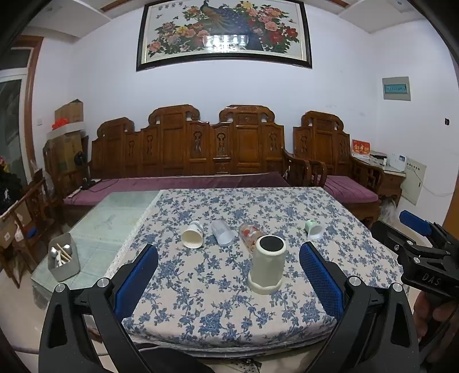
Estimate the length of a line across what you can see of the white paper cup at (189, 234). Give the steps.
Actual size ≈ 6.9 cm
Endpoints: (181, 234), (203, 234)
Size in the image = 203 − 181 = 22 px
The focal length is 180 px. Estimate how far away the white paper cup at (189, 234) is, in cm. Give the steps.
Depth = focal length × actual size / size in the image = 180 × 6.9 / 22 = 56.5 cm
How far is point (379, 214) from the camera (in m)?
1.169
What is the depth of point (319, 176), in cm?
119.6
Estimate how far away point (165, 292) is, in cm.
38.1
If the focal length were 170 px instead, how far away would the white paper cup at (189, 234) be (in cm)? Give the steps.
Depth = focal length × actual size / size in the image = 170 × 6.9 / 22 = 53.3 cm
